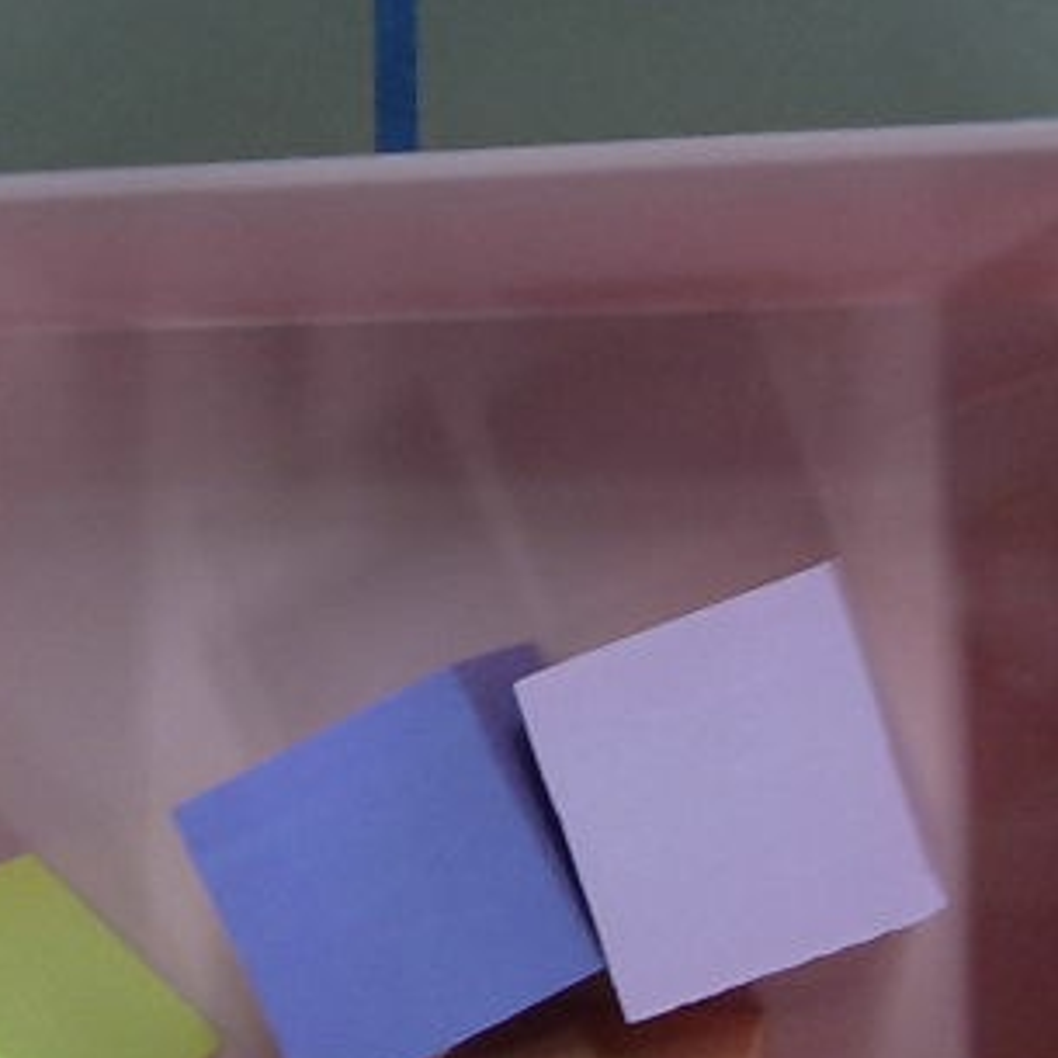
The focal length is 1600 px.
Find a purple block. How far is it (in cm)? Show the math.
Location: (716, 757)
Edges: (670, 621), (790, 965)
Size in pixels = sqrt((790 - 670)**2 + (965 - 621)**2) = 364 px
Real size ~ 6.4 cm
Depth = focal length * real size / size in pixels = 1600 * 6.4 / 364 = 28.1 cm
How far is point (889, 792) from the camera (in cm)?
28.1
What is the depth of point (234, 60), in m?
0.373
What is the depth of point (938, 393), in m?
0.341
